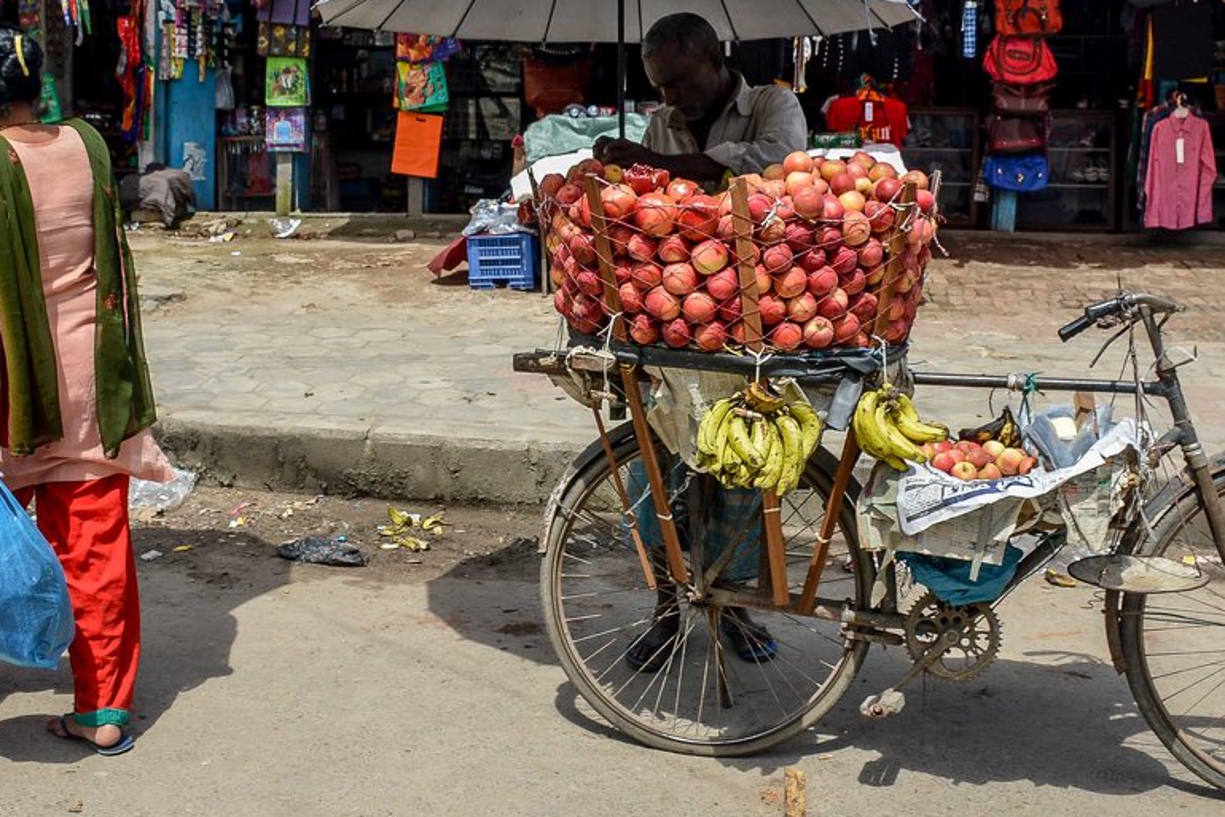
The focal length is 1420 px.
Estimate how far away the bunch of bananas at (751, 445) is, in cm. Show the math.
Endpoints: (695, 436), (821, 436)
True span: about 28.5 cm
Span in pixels = 821 - 695 = 126 px
Distance from the camera = focal length * true span / span in pixels = 1420 * 28.5 / 126 = 321.2 cm
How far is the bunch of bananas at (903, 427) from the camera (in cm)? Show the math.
Endpoints: (857, 401), (928, 459)
True span: about 20.8 cm
Span in pixels = sqrt((928 - 857)^2 + (459 - 401)^2) = 92 px
Distance from the camera = focal length * true span / span in pixels = 1420 * 20.8 / 92 = 321.0 cm
